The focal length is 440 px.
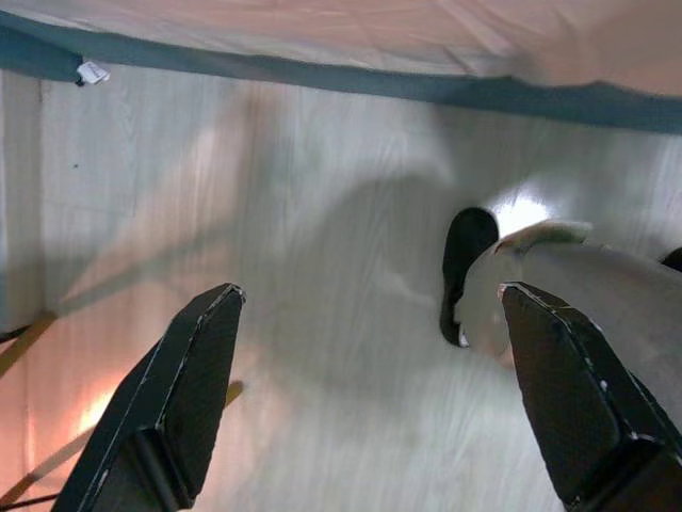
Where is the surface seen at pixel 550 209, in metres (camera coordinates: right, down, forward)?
(0.288, -0.064, 0.604)

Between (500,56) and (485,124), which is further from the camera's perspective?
(485,124)

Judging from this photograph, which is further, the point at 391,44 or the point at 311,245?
the point at 311,245

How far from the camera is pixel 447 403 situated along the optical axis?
657mm

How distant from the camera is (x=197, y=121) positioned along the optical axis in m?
0.65

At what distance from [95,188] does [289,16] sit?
0.54 metres

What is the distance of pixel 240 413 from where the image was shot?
72.5cm

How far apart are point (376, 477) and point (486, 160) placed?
52.9 centimetres

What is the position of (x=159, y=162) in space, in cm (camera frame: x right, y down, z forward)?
(-28.8, -14.4, 67.2)

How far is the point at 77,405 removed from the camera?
2.545 ft

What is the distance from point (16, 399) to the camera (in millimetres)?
777

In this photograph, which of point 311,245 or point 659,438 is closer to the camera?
point 659,438

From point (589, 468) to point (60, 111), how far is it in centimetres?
83.2

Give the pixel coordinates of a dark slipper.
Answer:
(466, 268)

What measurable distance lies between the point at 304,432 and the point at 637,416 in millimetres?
707

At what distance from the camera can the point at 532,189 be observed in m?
0.60

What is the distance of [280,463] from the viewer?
0.74 m

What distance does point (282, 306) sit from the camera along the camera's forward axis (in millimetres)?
677
